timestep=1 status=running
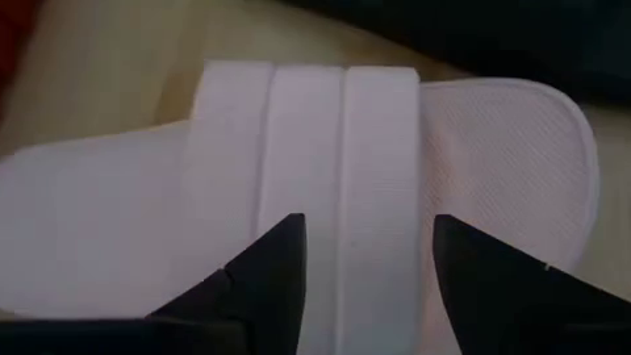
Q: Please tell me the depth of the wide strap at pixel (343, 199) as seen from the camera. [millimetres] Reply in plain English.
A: The distance between the camera and the wide strap at pixel (343, 199) comes out to 123 mm.
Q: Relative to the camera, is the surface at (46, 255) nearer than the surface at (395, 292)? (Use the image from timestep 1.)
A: No.
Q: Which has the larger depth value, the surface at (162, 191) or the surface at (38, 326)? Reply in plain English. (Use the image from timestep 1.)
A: Of the surface at (162, 191) and the surface at (38, 326), the camera is farther from the surface at (162, 191).
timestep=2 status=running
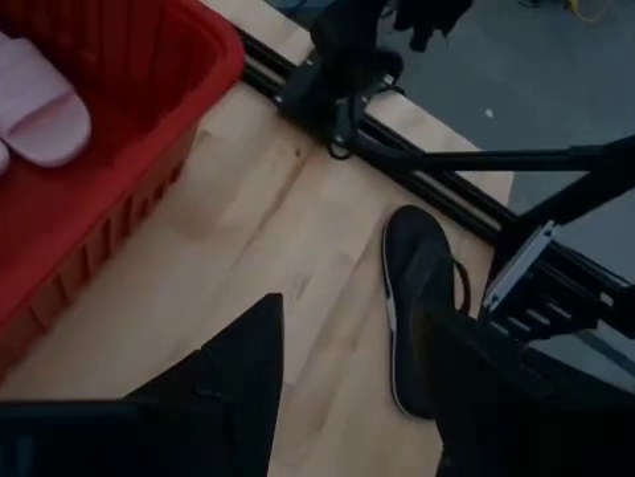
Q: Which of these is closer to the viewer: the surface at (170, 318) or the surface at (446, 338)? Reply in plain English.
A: Comparing the surface at (170, 318) with the surface at (446, 338), the nearer to the camera is the surface at (446, 338).
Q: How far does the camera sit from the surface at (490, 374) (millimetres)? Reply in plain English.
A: The surface at (490, 374) appears at a camera distance of 68 mm.
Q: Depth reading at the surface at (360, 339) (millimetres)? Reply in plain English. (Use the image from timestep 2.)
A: The z-distance from the camera to the surface at (360, 339) is 546 mm.
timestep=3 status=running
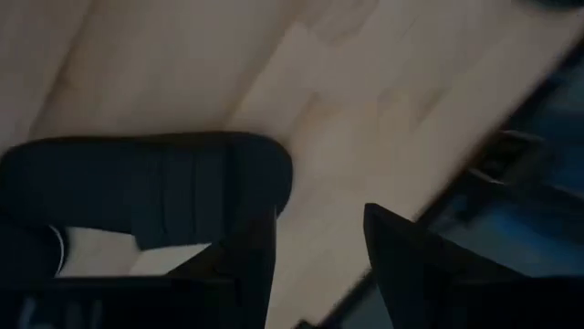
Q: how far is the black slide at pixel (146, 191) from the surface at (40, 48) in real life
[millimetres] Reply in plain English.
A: A straight line from the surface at (40, 48) to the black slide at pixel (146, 191) would be 145 mm long.
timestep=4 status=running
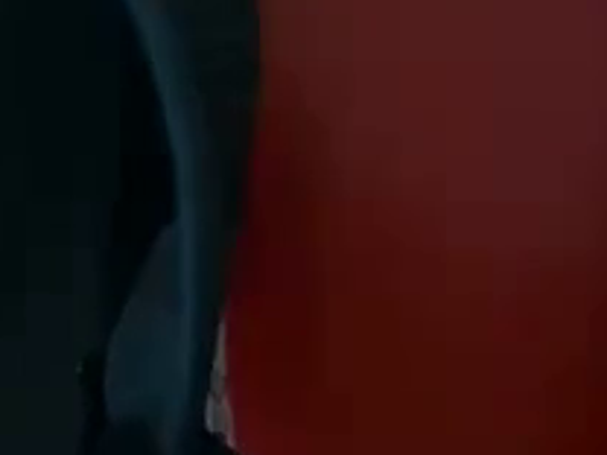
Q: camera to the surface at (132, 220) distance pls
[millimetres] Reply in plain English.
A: The surface at (132, 220) has a depth from the camera of 151 mm.
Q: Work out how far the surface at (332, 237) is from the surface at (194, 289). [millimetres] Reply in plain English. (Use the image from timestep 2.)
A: Measured point to point, the surface at (332, 237) and the surface at (194, 289) are 204 mm apart.
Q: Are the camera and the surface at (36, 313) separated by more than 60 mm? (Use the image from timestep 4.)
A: Yes.
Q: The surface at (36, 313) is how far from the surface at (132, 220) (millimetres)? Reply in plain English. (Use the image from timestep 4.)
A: In the real scene, the surface at (132, 220) and the surface at (36, 313) are separated by 23 mm, point to point.
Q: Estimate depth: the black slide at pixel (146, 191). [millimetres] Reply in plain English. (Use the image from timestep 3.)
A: The range from the camera to the black slide at pixel (146, 191) is 218 mm.
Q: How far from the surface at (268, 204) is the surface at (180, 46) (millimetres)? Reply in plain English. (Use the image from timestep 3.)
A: Straight-line distance, the surface at (180, 46) to the surface at (268, 204): 147 mm.
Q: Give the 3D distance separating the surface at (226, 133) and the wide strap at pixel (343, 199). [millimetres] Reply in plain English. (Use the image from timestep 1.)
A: The vector from the surface at (226, 133) to the wide strap at pixel (343, 199) has a length of 43 mm.
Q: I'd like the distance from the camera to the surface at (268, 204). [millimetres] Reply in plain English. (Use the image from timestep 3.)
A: Looking through the camera, the surface at (268, 204) is about 256 mm away.
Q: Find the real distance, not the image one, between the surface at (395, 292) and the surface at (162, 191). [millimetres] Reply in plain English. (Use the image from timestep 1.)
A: The real-world distance between the surface at (395, 292) and the surface at (162, 191) is approximately 99 mm.
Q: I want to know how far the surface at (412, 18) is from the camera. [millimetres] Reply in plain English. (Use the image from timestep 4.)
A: The image puts the surface at (412, 18) at a depth of 308 mm.
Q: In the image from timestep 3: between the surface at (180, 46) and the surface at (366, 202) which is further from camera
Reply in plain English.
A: Comparing how far the surface at (180, 46) and the surface at (366, 202) are from the camera, the farther is the surface at (366, 202).
